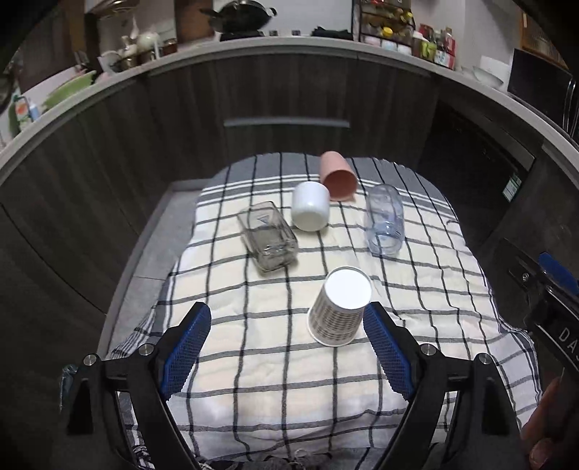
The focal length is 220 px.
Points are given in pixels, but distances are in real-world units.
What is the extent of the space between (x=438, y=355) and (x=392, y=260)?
1.009ft

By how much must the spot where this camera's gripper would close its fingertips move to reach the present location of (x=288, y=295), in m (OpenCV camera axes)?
(0.004, 0.036, 0.176)

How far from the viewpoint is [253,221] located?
38.5cm

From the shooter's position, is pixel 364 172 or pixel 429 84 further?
pixel 429 84

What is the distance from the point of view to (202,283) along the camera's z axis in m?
0.317

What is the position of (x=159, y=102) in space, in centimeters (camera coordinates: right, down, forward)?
(-61.7, -68.9, 78.0)

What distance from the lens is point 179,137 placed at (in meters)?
0.949

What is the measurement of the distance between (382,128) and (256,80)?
61.5 cm

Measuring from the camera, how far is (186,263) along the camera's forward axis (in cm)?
34.0

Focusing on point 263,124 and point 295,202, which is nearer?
point 295,202

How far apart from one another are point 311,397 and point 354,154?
3.494 ft

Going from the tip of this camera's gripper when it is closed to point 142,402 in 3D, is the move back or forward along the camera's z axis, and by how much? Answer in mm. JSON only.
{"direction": "back", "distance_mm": 88}

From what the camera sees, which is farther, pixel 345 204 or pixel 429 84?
pixel 429 84

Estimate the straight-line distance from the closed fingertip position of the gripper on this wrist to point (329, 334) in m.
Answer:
0.136

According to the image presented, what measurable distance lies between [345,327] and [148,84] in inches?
47.54

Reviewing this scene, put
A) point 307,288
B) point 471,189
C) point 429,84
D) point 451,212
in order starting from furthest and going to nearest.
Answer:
point 429,84 → point 471,189 → point 451,212 → point 307,288

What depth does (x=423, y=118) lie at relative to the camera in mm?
792

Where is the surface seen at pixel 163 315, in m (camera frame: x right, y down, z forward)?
(-0.180, 0.105, 0.279)

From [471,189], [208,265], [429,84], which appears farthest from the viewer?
[429,84]

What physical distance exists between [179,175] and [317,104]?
2.758ft

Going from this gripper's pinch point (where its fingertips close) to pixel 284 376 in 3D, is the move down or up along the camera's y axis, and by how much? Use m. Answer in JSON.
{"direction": "down", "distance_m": 0.123}

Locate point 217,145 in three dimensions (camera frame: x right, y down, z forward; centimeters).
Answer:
(-34.6, -49.8, 100.4)

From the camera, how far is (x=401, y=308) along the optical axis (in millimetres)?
286

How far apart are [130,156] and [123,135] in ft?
0.353

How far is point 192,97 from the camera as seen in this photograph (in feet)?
2.585

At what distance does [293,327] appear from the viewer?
0.903ft

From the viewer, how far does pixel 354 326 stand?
0.729ft
